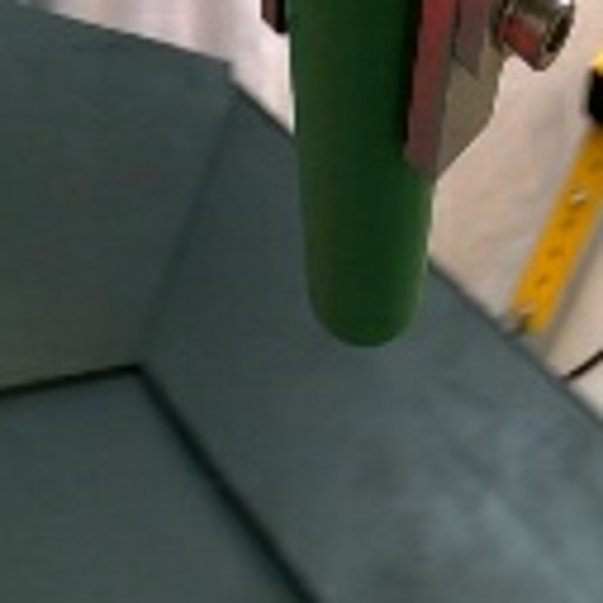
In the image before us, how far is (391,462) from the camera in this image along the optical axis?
51.9 centimetres

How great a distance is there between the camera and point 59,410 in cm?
52.1

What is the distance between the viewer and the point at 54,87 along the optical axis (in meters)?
0.542

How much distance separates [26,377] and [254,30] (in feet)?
1.460

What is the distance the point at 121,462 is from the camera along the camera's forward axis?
51.2 cm

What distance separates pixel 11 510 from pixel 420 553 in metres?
0.251

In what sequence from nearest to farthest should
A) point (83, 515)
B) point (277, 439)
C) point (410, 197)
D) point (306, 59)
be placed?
point (306, 59) < point (410, 197) < point (83, 515) < point (277, 439)

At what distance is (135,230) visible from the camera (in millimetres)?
591

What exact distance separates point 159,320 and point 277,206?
0.120 metres

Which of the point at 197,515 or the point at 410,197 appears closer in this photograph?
the point at 410,197

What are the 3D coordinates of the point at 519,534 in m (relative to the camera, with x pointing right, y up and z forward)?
(0.141, -0.112, 0.487)

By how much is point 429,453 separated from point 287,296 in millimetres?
145

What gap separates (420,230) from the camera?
6.44 inches

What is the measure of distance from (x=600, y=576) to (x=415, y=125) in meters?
0.407

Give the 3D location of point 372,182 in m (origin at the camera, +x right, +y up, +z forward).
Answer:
(0.014, 0.018, 0.146)

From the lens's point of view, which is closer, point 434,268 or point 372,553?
point 372,553

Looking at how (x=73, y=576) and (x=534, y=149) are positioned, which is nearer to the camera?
(x=73, y=576)

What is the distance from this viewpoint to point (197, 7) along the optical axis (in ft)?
2.897

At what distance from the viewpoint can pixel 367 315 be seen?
0.589ft

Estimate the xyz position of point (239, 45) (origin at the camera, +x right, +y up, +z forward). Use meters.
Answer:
(-0.071, 0.224, 0.852)

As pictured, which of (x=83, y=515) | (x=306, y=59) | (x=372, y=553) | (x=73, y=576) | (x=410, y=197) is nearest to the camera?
(x=306, y=59)

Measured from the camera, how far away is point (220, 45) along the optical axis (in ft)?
2.839

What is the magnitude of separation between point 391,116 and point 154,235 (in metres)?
0.491
